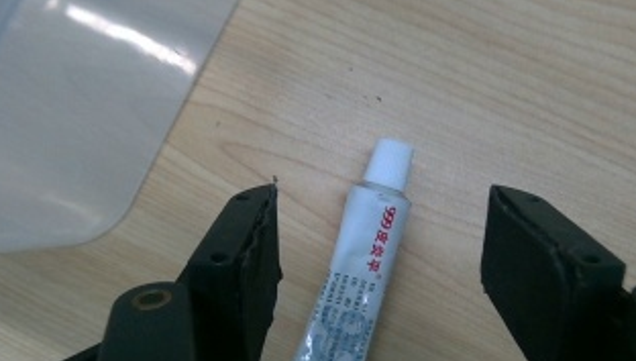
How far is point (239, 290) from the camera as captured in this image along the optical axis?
0.072 metres

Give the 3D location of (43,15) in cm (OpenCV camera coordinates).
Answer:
(-10.7, -6.5, 18.0)

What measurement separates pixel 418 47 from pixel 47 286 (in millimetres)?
168

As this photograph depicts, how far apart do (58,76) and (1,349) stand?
0.106 meters

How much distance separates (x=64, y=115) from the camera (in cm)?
17.6

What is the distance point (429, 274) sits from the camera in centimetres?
16.2

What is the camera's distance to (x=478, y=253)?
161mm

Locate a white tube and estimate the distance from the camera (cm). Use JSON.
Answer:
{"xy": [351, 298], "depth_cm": 14.4}

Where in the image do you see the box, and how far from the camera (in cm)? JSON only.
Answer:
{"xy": [35, 98], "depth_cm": 17.7}

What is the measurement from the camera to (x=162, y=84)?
0.576 feet

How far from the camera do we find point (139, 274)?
17.0cm

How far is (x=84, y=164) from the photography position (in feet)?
0.572

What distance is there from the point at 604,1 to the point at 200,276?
184 mm

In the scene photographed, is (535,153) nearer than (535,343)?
No

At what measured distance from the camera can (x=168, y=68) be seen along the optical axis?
17.6 centimetres

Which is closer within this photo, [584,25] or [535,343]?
[535,343]

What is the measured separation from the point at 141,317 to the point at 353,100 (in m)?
0.124

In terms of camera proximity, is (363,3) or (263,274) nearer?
(263,274)

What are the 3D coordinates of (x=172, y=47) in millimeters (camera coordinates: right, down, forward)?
(-56, -51, 176)
